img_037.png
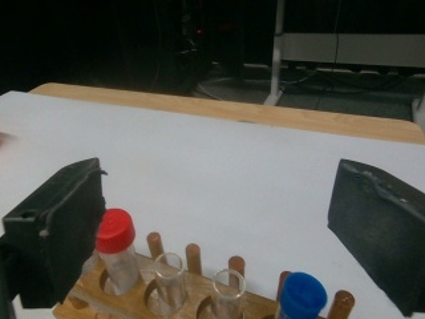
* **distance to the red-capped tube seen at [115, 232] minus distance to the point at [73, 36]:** -136.5 cm
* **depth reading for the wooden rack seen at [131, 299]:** 15.1 cm
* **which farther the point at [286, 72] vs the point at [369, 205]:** the point at [286, 72]
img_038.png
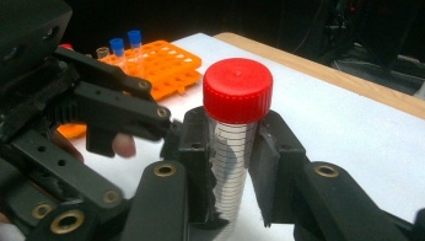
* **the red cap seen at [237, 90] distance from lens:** 7.6 cm
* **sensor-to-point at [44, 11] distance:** 11.6 cm
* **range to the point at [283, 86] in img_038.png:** 46.3 cm
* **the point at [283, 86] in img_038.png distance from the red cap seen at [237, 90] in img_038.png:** 40.7 cm
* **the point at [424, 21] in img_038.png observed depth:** 172.0 cm
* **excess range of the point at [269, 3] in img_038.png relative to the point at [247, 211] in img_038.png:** 123.9 cm
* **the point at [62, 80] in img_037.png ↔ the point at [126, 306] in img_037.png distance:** 167.3 cm
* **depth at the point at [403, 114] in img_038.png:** 40.0 cm
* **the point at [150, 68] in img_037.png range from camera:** 161.0 cm
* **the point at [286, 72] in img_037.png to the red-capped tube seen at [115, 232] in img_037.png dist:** 221.2 cm
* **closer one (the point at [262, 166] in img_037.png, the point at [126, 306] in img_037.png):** the point at [126, 306] in img_037.png
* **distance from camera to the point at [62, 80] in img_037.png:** 153.2 cm
